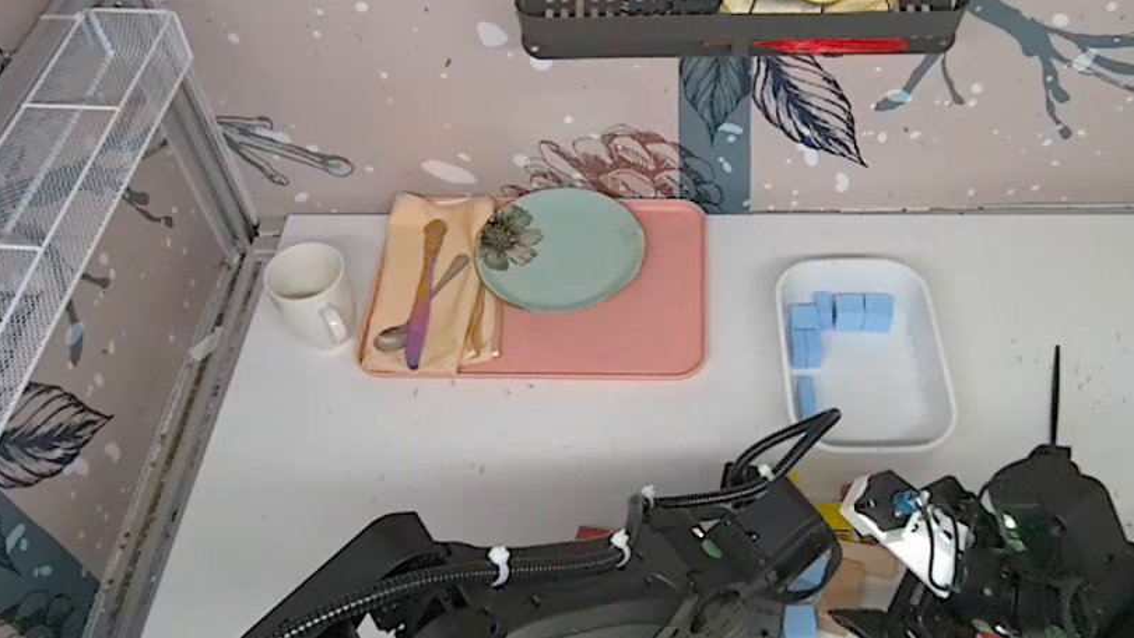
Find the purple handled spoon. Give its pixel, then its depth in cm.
(415, 336), 110.6 cm
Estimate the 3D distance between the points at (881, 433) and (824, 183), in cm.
34.6
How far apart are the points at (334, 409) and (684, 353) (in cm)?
37.1
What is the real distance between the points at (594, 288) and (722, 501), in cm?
45.9
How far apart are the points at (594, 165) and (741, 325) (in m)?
0.27
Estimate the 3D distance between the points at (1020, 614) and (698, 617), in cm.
21.0
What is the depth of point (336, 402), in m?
1.08
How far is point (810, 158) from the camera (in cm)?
122.0
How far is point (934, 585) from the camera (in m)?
0.70
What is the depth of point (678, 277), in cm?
116.1
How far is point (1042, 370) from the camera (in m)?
1.09
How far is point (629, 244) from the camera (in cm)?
118.0
